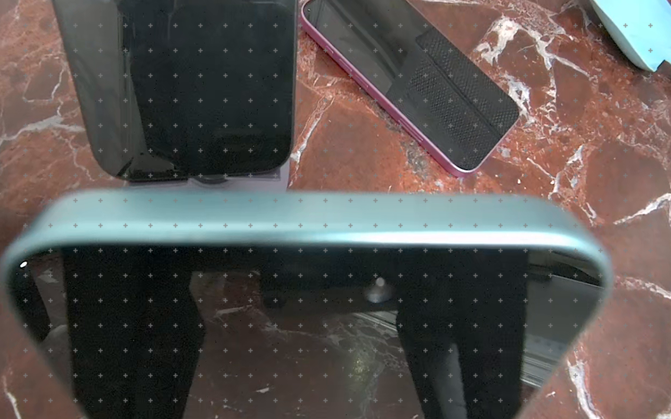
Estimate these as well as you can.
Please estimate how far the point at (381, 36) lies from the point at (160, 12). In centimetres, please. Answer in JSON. {"value_cm": 16.4}
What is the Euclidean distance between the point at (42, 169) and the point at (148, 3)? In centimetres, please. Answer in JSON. {"value_cm": 12.2}
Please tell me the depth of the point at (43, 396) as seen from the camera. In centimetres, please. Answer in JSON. {"value_cm": 14.3}
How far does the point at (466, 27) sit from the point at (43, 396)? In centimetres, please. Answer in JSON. {"value_cm": 32.2}
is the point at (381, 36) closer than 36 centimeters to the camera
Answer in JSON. {"value": true}
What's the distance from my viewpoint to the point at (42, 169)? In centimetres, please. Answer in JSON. {"value_cm": 17.2}
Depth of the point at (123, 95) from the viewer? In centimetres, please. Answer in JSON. {"value_cm": 11.3}
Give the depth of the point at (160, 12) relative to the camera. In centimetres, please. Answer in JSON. {"value_cm": 10.5}
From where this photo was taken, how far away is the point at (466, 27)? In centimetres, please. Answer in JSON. {"value_cm": 27.6}
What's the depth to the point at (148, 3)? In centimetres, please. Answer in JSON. {"value_cm": 10.3}
